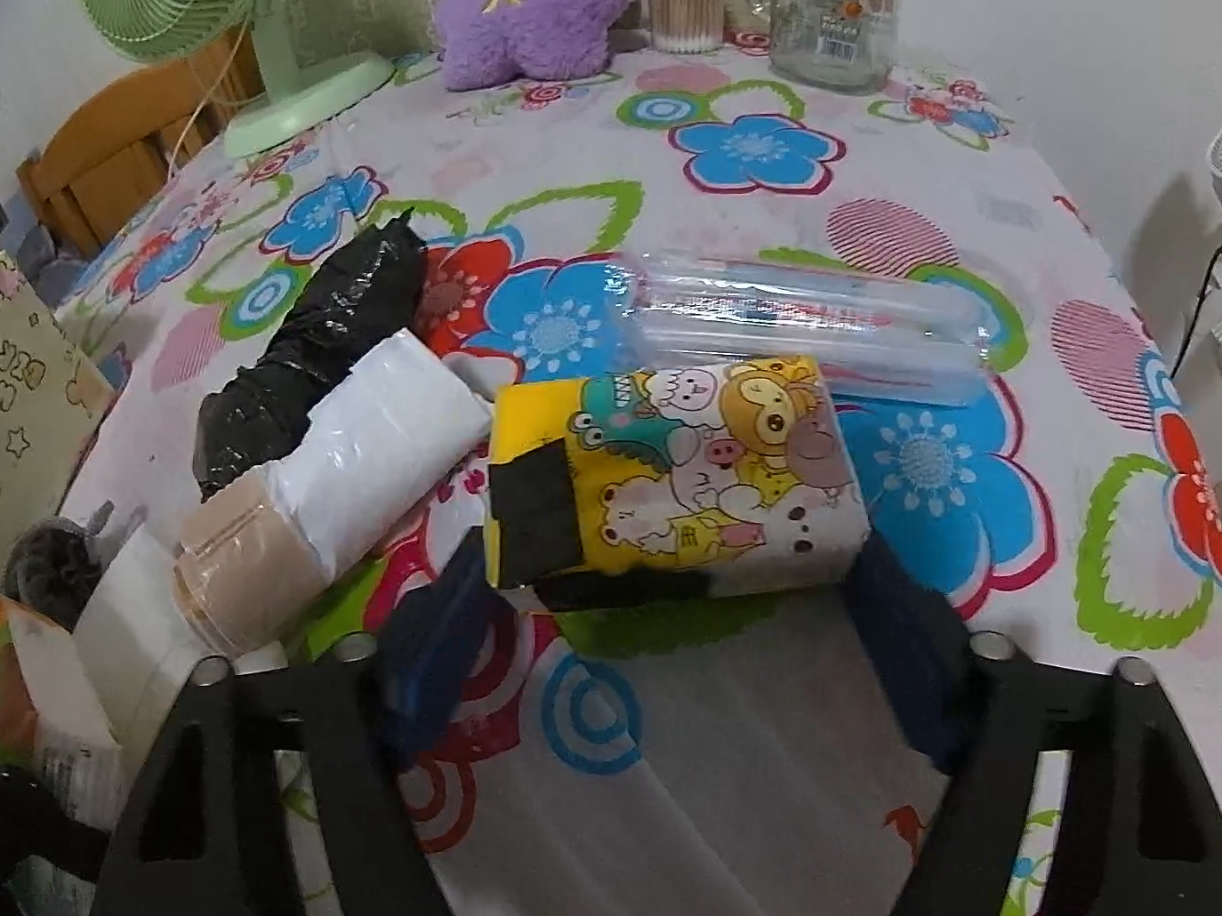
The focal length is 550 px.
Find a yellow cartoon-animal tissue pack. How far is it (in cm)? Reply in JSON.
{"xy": [693, 480], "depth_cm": 10.5}
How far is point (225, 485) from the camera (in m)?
0.101
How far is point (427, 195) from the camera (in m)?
0.226
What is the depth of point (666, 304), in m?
0.144
